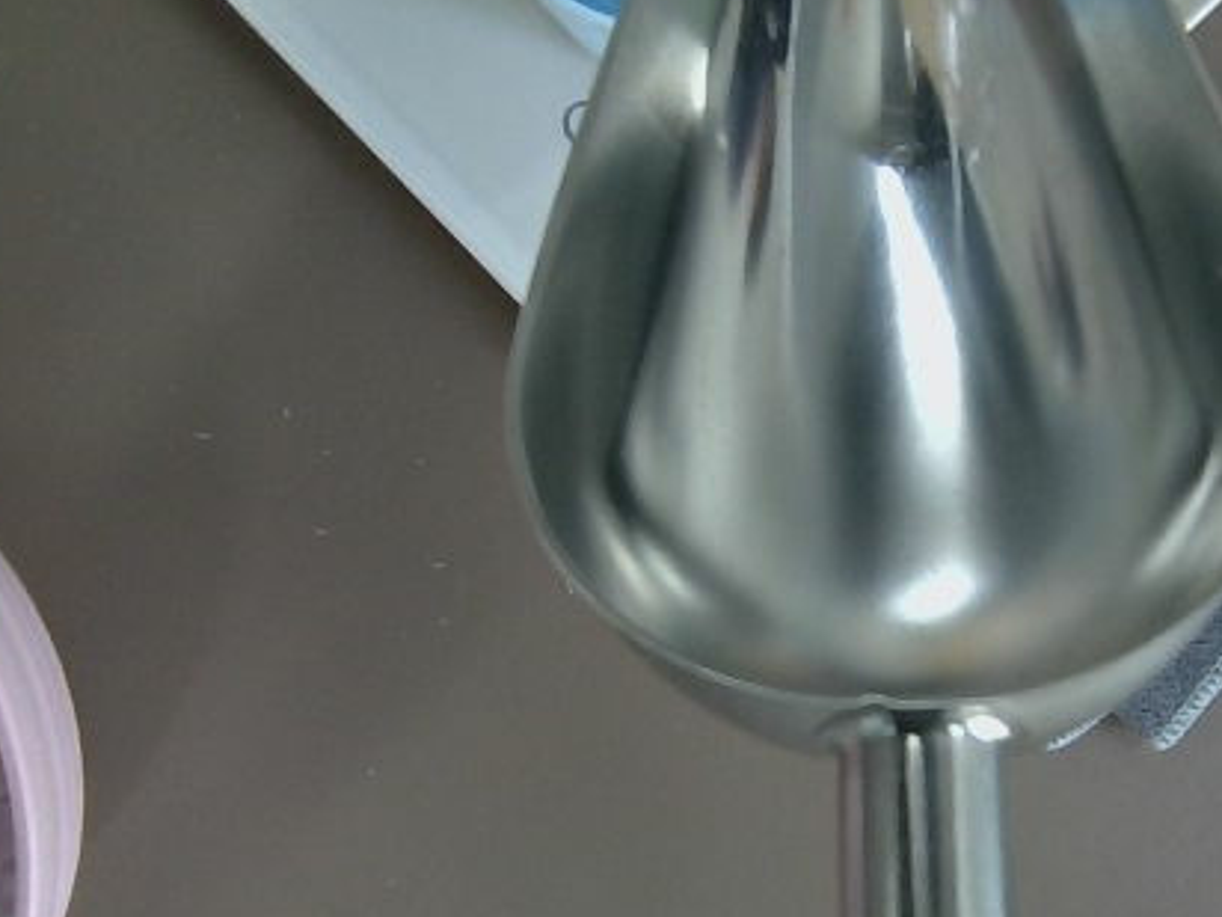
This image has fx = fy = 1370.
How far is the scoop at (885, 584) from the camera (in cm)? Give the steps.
Actual size ≈ 6.1 cm
Edge pixels: (519, 471), (1156, 669)
Apparent size = √((1156 - 519)² + (669 - 471)²) = 667 px
Depth = focal length · actual size / apparent size = 1370 · 6.1 / 667 = 12.5 cm
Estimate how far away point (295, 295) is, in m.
0.332
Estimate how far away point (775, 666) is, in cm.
11.6
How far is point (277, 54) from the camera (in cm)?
32.5
